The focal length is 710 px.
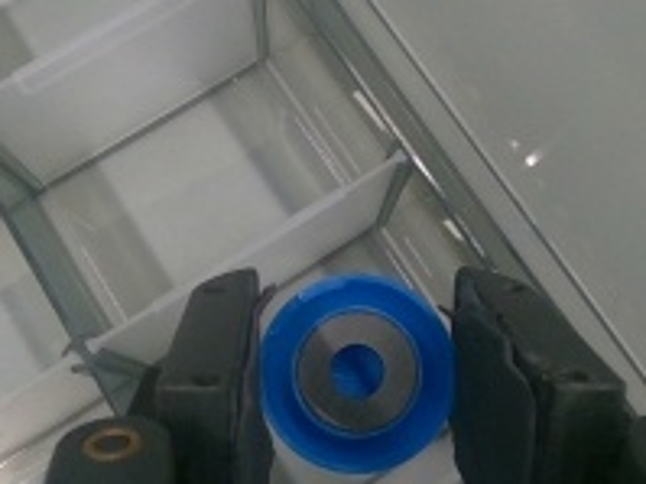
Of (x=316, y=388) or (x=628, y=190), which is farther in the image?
(x=628, y=190)

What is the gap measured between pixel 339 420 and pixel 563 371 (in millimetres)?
29

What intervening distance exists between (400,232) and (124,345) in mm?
70

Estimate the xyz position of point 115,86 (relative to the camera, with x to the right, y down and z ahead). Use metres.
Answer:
(-0.042, -0.031, 0.143)

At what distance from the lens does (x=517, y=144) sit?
16.5 centimetres

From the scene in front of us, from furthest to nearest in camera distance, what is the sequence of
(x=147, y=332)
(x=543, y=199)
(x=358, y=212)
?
(x=543, y=199)
(x=358, y=212)
(x=147, y=332)

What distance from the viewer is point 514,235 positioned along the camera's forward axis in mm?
160

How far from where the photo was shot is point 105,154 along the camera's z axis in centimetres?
16.3

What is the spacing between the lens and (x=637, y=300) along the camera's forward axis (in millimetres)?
158

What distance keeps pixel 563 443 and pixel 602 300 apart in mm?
96

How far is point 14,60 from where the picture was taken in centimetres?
16.9

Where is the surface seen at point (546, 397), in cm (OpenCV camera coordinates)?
(2.2, 1.5, 6.9)

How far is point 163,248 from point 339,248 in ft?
0.130

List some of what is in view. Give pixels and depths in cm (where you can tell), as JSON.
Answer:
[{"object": "divider wall", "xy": [258, 261]}, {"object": "metal hub", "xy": [355, 368], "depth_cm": 9.1}]

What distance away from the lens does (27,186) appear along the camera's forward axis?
152mm

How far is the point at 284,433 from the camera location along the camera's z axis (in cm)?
8.9

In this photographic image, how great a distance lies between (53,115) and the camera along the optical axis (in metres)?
0.139

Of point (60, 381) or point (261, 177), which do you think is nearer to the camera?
point (60, 381)
